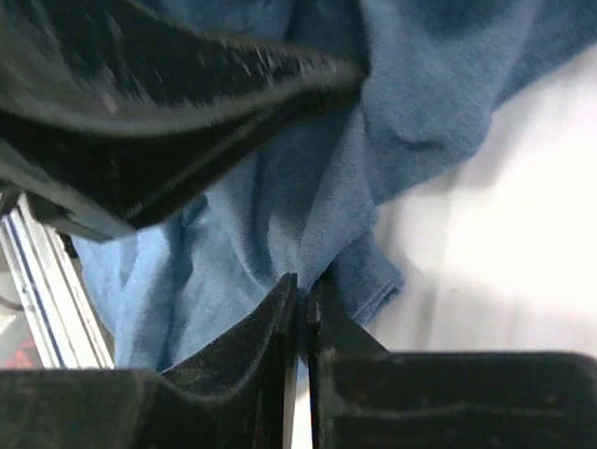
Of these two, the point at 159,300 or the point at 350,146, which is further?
the point at 159,300

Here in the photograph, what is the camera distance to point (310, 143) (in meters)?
0.148

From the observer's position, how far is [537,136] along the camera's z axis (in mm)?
119

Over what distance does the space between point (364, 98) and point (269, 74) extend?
35 mm

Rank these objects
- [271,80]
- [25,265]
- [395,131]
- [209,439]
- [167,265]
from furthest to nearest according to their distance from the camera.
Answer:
1. [25,265]
2. [167,265]
3. [395,131]
4. [271,80]
5. [209,439]

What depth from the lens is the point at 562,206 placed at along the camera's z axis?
0.374 ft

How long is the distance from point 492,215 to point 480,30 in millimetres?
47

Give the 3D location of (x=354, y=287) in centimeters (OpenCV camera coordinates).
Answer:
(1.6, 1.8, 14.0)

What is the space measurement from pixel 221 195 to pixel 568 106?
0.329ft

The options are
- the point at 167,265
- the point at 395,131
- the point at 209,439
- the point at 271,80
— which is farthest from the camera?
the point at 167,265

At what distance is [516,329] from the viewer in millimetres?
123

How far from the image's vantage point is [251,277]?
15.8 cm

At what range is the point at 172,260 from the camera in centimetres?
19.0

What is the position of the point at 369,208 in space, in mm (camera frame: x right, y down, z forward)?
(20, -5, 138)

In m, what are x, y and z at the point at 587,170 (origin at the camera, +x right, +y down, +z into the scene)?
(0.068, -0.013, 0.111)

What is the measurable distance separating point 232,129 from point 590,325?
95 mm

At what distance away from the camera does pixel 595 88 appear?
0.113 meters

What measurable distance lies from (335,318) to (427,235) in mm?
46

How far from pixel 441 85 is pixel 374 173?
0.030m

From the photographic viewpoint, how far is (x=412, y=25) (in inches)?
4.99

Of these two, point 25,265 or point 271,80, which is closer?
point 271,80

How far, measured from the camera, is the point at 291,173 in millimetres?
151
